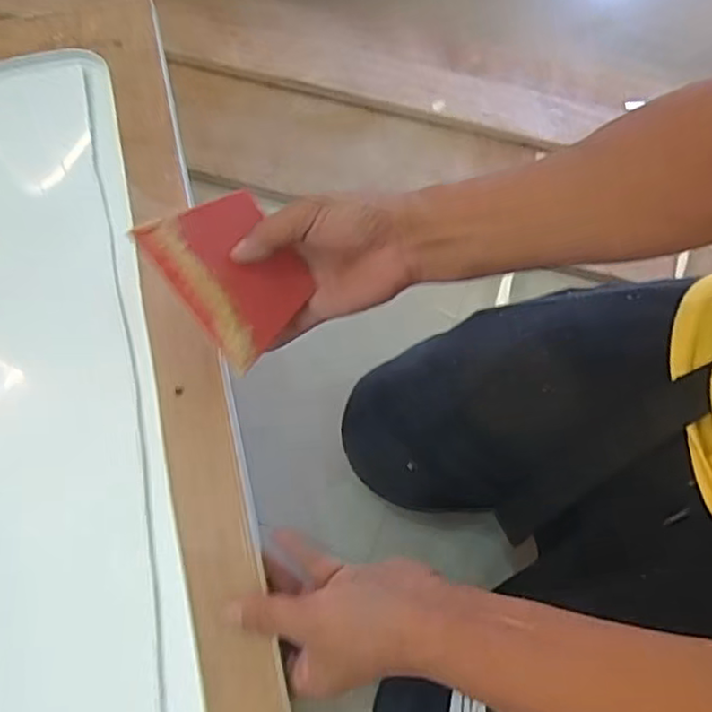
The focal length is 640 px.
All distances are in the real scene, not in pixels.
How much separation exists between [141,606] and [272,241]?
0.847 ft

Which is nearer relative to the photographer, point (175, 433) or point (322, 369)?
point (175, 433)

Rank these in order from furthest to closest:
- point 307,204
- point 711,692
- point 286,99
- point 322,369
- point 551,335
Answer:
1. point 286,99
2. point 322,369
3. point 551,335
4. point 307,204
5. point 711,692

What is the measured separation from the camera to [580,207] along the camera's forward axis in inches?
14.70

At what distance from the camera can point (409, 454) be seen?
1.883 ft

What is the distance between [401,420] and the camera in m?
0.58

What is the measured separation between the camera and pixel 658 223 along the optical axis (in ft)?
1.19

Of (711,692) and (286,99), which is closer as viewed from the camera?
(711,692)

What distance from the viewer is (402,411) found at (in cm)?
57.9

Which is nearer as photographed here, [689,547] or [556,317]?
[689,547]

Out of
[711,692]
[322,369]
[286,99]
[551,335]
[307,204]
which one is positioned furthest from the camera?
[286,99]

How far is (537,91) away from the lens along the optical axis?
2.845 feet

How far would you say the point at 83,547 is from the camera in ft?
1.44

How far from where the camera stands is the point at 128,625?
1.386 ft

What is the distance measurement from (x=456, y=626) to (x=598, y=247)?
0.23 meters

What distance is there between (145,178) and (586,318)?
0.37m

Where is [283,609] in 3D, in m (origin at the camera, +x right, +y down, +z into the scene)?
(-0.041, 0.146, 0.368)

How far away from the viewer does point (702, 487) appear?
1.338ft

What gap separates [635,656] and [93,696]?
319mm

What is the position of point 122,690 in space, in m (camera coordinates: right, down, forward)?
(-0.146, 0.209, 0.401)

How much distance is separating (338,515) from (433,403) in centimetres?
23.8

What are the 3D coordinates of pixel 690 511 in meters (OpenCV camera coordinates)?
(0.219, 0.102, 0.419)

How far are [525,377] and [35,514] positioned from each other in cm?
37.2
